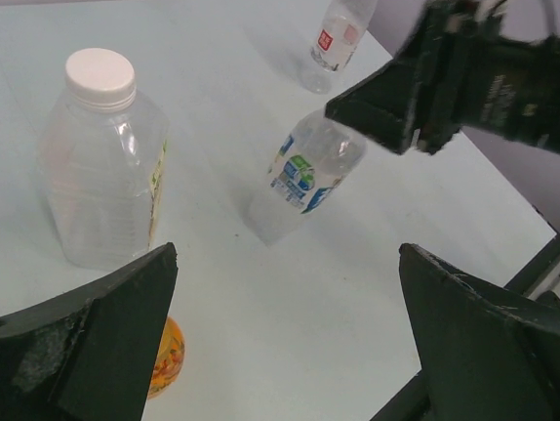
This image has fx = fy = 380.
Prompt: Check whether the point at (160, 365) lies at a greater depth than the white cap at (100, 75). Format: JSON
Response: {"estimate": true}

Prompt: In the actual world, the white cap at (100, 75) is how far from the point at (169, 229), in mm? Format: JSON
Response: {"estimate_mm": 232}

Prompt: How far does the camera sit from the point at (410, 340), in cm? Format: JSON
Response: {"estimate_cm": 46.3}

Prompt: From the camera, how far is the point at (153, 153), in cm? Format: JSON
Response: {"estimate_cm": 28.6}

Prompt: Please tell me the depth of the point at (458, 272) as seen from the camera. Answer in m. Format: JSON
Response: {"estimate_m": 0.111}

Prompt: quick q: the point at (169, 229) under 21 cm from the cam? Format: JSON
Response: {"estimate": false}

